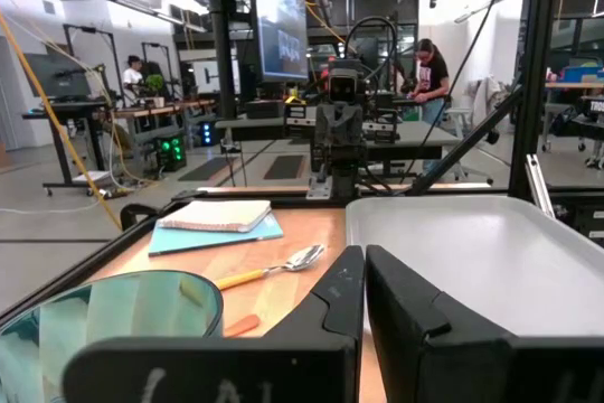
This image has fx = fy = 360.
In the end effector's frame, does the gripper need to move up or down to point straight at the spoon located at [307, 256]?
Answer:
In gripper coordinates, pointing straight at the spoon located at [307, 256] requires the gripper to move down.
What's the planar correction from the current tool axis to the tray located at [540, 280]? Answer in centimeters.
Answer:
The sideways and vertical offset from the gripper's axis to the tray located at [540, 280] is 25.7 cm to the right and 19.2 cm down.
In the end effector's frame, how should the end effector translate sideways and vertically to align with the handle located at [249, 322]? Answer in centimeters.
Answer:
Shift 10.1 cm to the left and 20.5 cm down.
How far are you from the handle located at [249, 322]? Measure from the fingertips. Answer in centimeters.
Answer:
33.0 cm in a straight line.
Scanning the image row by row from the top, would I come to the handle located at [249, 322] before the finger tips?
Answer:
No.
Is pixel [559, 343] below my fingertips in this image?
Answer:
Yes.
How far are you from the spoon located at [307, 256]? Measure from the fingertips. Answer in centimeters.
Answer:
42.4 cm in a straight line.
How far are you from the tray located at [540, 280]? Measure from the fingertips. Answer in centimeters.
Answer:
44.2 cm in a straight line.
